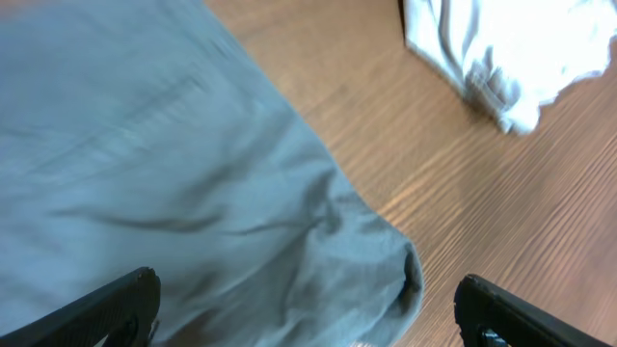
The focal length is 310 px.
If the end effector travels 34 cm straight along where it's pointed, does it stop short of the cloth at pixel x=172, y=174?
A. Yes B. No
B
What lateral offset separates the cloth at pixel x=172, y=174 from the gripper's fingertips?
A. 10.9 cm to the right B. 10.9 cm to the left
B
